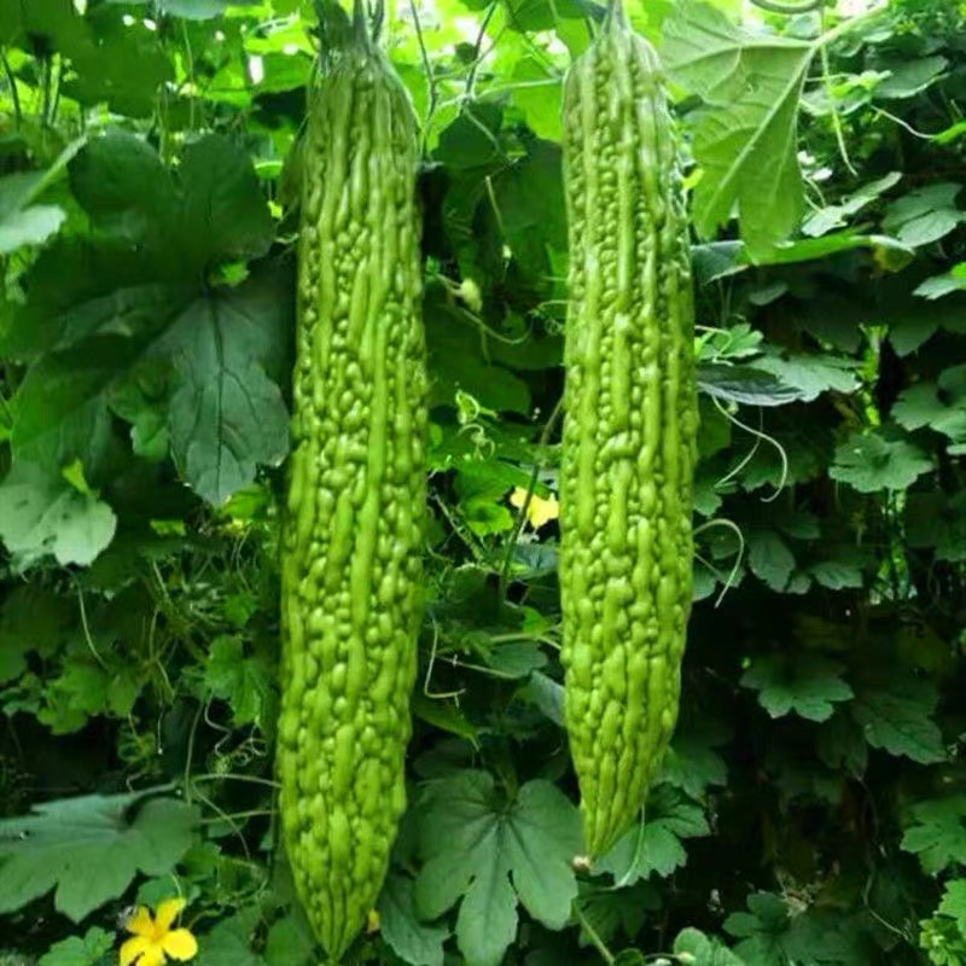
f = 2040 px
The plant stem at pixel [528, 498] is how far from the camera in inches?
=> About 35.4 inches.
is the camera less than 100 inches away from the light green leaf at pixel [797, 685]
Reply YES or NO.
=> YES.
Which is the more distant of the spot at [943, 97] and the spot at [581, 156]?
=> The spot at [943, 97].
